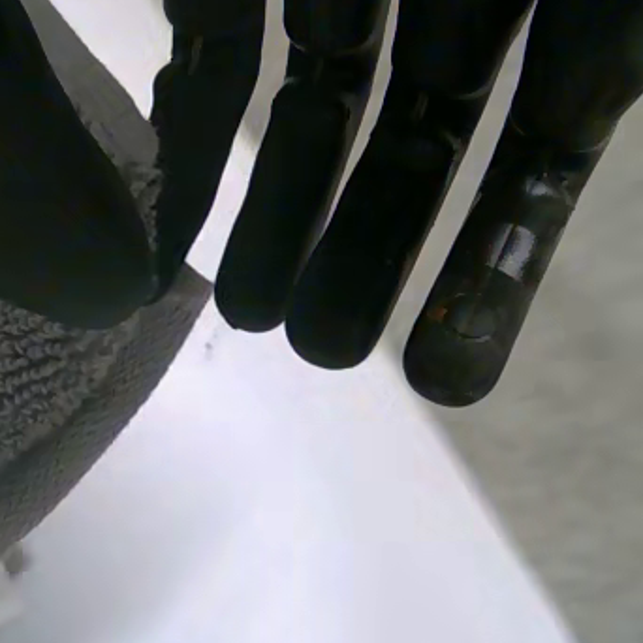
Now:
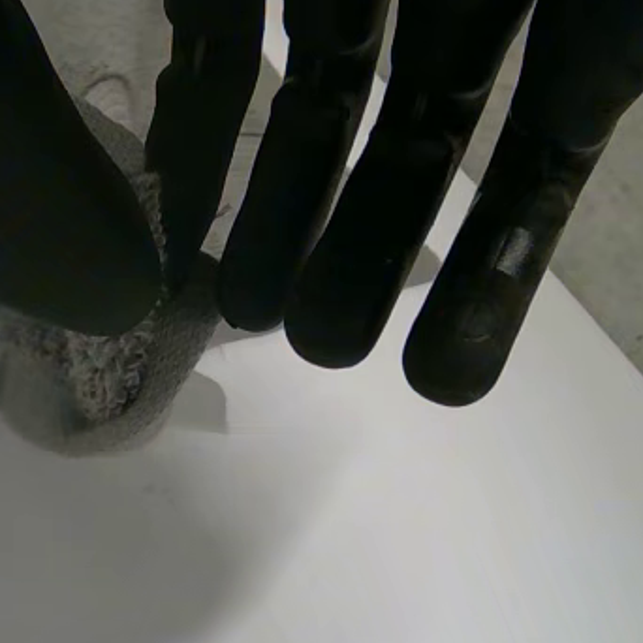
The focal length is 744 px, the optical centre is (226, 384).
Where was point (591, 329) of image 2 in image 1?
[412, 414]
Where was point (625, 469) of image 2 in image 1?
[384, 558]
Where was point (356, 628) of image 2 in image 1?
out of view
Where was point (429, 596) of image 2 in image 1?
out of view
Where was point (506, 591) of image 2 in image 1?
out of view
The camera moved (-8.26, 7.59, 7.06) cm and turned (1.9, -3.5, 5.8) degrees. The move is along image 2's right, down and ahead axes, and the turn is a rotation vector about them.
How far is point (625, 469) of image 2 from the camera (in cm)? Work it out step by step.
In image 1: (384, 558)
Lens distortion: small
Corrected for the turn = (384, 558) rotated by (-1.9, 3.5, -5.8) degrees = (452, 568)
Parallax in x = 452 - 625 = -173 px
Pixels from centre = 452 - 226 = 226 px
Depth = (focal length · move right - pixels from centre · move ahead) / parallax = (744 · (-8.26) - 226 · 7.06) / (-173) = (-6145.44 - 1595.56) / (-173) = -7741 / (-173) = 44.7 cm
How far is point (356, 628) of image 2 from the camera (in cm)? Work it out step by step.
In image 1: out of view, so can't triangulate
Estimated depth ≈ 21.1 cm
